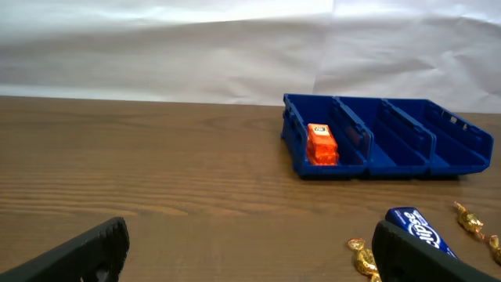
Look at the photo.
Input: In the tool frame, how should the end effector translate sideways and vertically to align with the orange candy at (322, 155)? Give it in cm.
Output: In gripper coordinates, pointing the fingers straight at the orange candy at (322, 155) calls for a shift of 10.6 cm to the right and 12.7 cm down.
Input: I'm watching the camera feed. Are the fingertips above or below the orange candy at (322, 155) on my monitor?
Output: The fingertips appear below the orange candy at (322, 155) in the image.
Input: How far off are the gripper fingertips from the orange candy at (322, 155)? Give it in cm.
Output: From the end effector fingertips to the orange candy at (322, 155) it is 33.4 cm.
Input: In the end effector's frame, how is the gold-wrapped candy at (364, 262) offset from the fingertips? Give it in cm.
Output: In the end effector's own frame, reaching the gold-wrapped candy at (364, 262) takes a move of 12.0 cm to the right, 16.1 cm down and 12.1 cm forward.
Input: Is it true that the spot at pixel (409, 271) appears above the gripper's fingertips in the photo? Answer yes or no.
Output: No.
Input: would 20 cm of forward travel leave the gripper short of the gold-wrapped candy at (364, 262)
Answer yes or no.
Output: no
